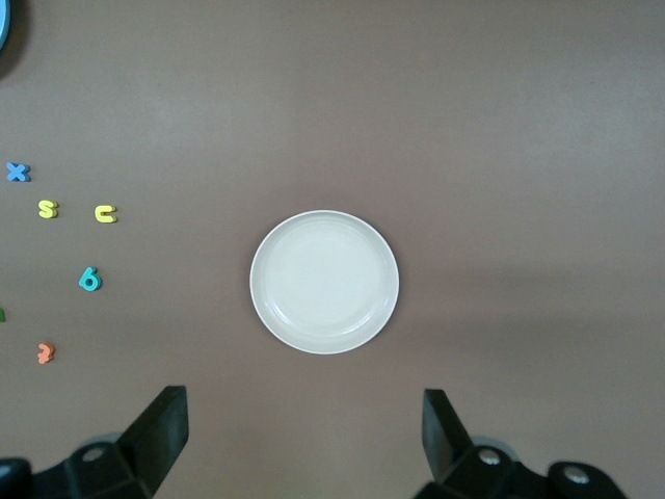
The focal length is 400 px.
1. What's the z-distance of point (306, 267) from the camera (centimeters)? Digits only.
55.2
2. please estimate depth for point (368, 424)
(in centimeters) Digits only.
59.4
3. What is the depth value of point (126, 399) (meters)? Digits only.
0.602
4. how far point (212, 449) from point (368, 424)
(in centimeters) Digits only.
24.2
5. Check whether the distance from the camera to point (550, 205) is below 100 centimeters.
yes
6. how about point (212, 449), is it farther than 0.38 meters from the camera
yes
